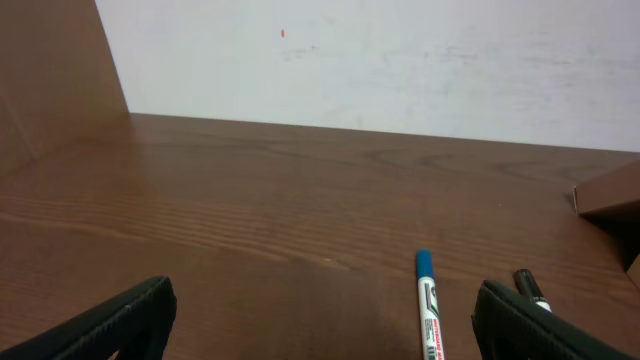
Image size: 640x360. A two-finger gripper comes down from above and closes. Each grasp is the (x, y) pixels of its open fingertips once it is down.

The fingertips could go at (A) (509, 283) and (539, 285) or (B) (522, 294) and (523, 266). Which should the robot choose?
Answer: A

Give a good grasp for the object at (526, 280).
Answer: [[508, 288], [547, 291]]

